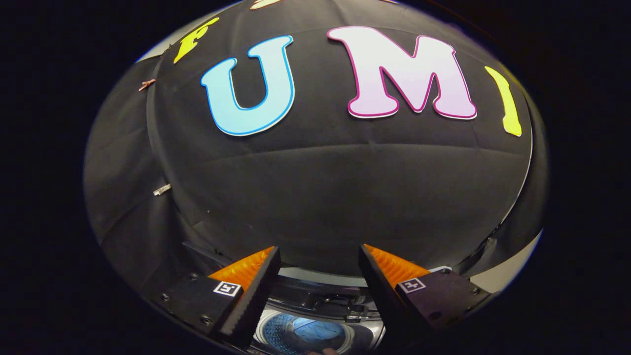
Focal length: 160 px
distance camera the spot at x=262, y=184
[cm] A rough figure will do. 47 centimeters
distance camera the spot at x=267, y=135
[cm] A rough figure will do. 39 centimeters
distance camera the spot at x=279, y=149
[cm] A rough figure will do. 40 centimeters
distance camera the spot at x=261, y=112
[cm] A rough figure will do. 35 centimeters
